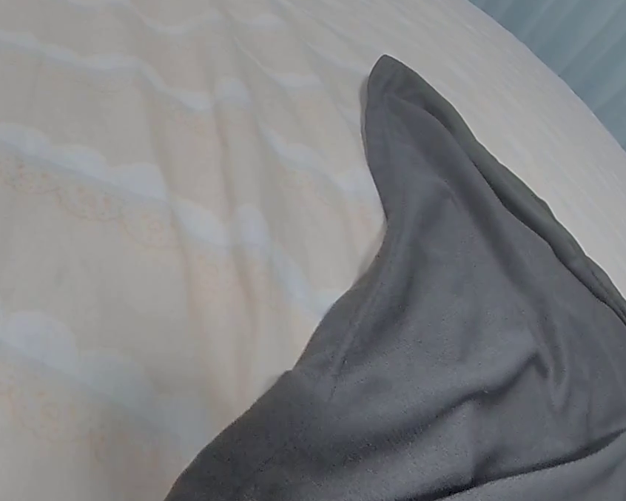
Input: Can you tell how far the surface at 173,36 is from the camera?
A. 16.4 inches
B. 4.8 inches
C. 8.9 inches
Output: C.
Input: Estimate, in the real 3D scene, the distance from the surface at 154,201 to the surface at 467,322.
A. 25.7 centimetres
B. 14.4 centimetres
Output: B.
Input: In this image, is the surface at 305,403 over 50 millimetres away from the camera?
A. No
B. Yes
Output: B.
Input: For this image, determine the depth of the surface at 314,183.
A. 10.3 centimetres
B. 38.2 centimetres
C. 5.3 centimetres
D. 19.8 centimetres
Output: D.
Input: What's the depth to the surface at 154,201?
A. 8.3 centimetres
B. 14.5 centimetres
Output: B.
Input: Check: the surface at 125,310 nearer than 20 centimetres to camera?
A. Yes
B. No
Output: A.
